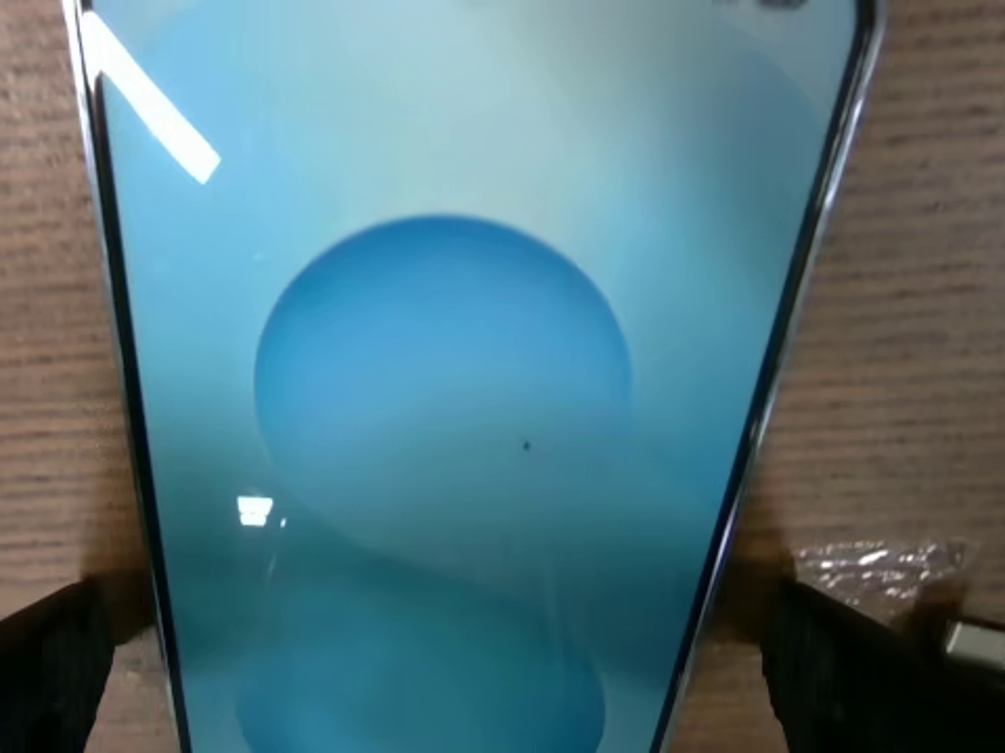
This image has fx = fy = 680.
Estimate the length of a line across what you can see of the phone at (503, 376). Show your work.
True size: about 8.0 cm
Edge pixels: (122, 376), (775, 376)
Size in the image = 775 - 122 = 653 px
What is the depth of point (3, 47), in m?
0.069
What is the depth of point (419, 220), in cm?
7.2
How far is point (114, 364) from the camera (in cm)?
8.3
